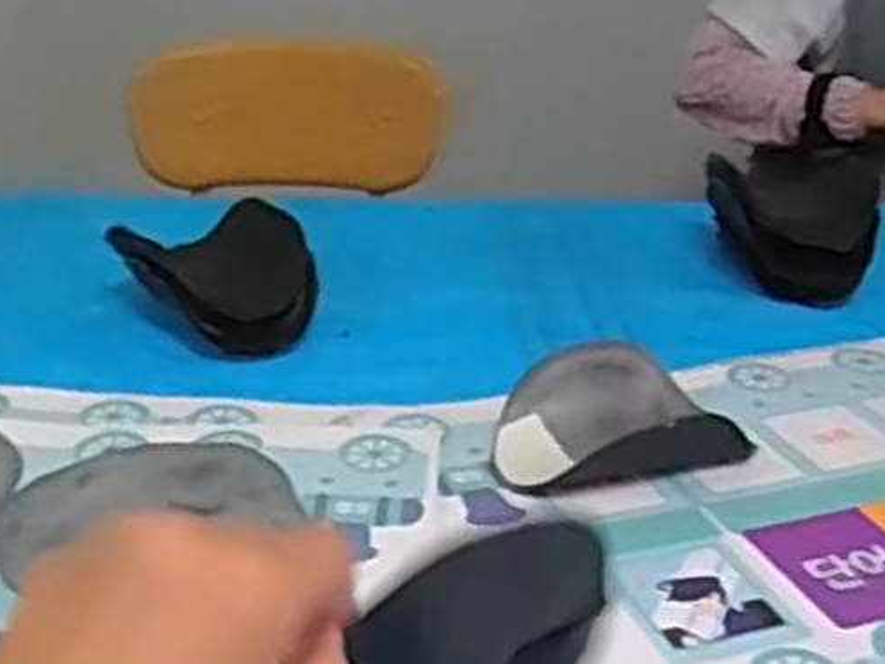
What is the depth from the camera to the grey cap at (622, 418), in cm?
72.9
